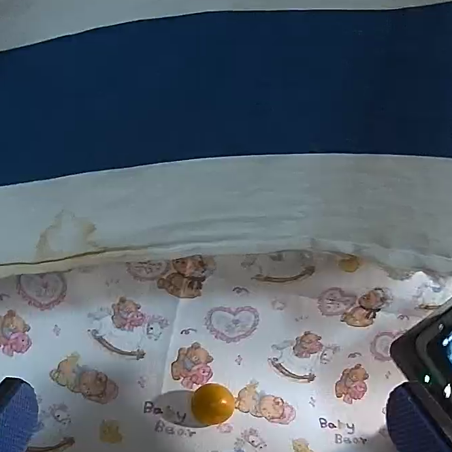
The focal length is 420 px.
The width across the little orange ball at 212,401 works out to 2.9 centimeters.
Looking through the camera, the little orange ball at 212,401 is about 26.6 centimeters away.
